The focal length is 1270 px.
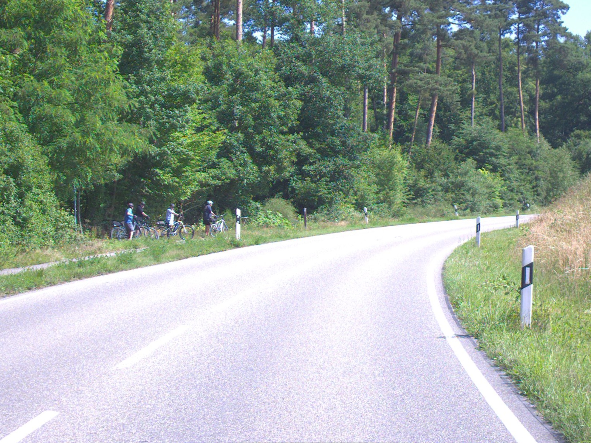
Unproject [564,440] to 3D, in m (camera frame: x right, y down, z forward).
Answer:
(1.75, 1.42, 8.21)

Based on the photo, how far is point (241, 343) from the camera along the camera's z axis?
13.2 metres

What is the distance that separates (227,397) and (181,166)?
49.6 meters

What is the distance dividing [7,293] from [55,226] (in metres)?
18.2

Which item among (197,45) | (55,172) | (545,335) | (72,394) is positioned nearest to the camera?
(72,394)

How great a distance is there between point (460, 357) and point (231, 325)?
3490 millimetres

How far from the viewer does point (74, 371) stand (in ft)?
36.0

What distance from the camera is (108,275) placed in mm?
23868

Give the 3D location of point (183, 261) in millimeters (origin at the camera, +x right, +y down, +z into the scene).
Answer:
(-2513, 900, 28359)

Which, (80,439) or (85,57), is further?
(85,57)

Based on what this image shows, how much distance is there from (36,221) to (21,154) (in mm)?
1977

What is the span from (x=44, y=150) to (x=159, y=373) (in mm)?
25014

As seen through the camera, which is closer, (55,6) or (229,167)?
(55,6)

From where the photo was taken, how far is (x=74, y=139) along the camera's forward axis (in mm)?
39939

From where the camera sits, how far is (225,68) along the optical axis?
68.4m

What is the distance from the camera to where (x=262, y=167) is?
66350 mm

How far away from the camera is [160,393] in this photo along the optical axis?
983cm

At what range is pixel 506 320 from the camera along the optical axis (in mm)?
14554

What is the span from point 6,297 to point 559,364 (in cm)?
1012

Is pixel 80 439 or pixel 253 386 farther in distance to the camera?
pixel 253 386

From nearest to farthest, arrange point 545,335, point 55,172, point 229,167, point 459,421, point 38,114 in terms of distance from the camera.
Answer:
1. point 459,421
2. point 545,335
3. point 55,172
4. point 38,114
5. point 229,167

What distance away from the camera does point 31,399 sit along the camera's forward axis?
30.6 feet

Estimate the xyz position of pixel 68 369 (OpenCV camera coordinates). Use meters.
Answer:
(-1.98, 1.28, 11.06)
